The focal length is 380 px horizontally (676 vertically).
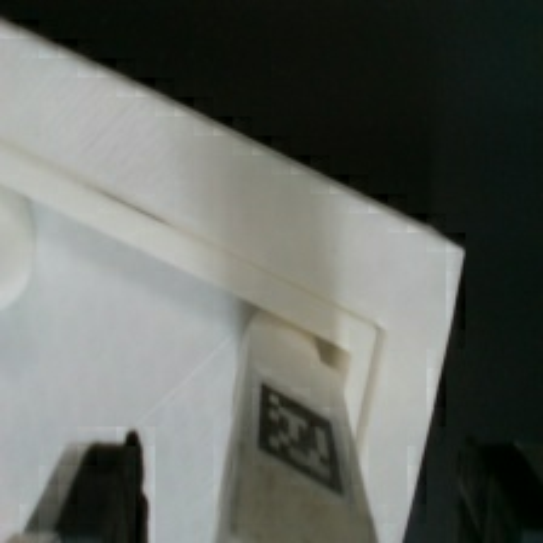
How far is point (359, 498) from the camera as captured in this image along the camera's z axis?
0.09 m

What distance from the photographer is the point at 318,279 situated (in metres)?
0.12

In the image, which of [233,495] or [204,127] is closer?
[233,495]

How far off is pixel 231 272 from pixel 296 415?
3.7 centimetres

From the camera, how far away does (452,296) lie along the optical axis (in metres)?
0.12

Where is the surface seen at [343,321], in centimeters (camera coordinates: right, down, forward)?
(2.2, 1.0, 12.2)

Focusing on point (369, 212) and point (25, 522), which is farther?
point (25, 522)

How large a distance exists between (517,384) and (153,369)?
14.5cm

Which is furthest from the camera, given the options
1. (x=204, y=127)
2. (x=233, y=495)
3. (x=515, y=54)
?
(x=515, y=54)

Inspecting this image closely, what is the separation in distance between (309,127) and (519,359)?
0.10 meters

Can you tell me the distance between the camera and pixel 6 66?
0.12 metres

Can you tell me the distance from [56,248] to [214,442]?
73mm

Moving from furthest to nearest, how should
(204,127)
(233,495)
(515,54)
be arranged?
(515,54)
(204,127)
(233,495)

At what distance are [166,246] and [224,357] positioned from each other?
41 millimetres

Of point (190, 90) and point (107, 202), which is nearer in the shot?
point (107, 202)

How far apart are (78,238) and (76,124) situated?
3.7 centimetres

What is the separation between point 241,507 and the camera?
70 mm

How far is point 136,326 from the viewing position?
0.15 meters

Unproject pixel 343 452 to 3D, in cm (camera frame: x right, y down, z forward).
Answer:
(1.6, 2.5, 9.3)

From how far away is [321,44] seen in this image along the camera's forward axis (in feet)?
0.46

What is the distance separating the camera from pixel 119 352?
0.15 meters

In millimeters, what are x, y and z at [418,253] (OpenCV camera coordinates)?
(44, -2, 120)

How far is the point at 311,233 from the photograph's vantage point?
0.12 meters
